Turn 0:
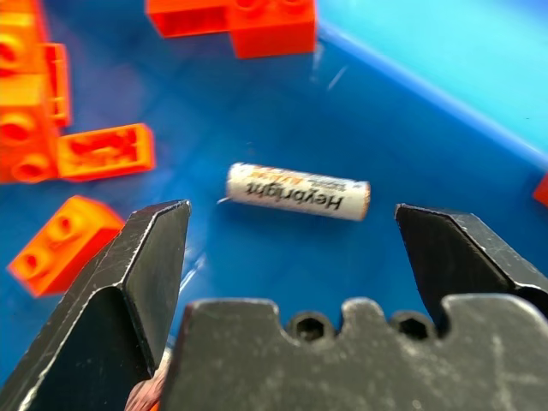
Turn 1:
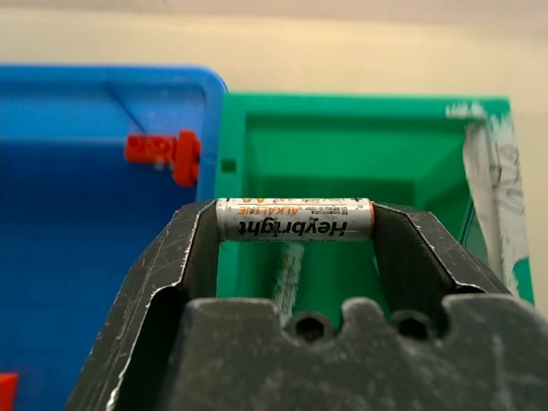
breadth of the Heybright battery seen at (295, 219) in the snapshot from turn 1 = 1.2 centimetres.
